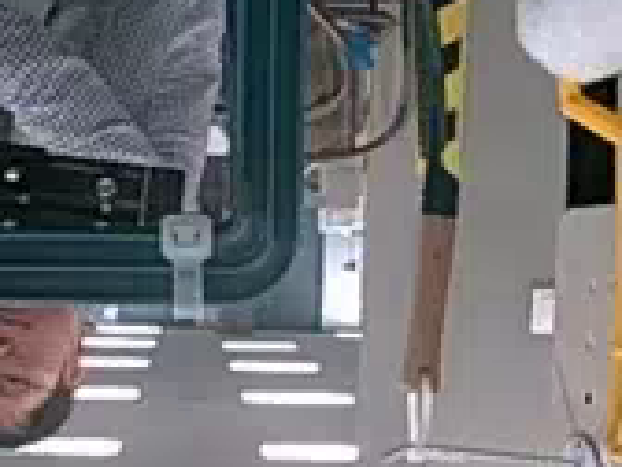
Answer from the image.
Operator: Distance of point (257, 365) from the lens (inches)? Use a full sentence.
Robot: Point (257, 365) sits 163.9 in from the camera.
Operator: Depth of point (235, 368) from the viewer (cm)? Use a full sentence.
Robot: Point (235, 368) appears at a camera distance of 412.9 cm.
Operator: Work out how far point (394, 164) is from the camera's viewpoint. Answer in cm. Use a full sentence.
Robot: The z-distance from the camera to point (394, 164) is 255.4 cm.
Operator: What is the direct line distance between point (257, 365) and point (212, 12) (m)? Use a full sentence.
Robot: The Euclidean distance from point (257, 365) to point (212, 12) measures 3.162 m.
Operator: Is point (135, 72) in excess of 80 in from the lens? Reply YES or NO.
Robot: NO
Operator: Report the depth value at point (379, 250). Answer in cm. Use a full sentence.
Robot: Along the camera's viewing axis, point (379, 250) is 270.7 cm out.
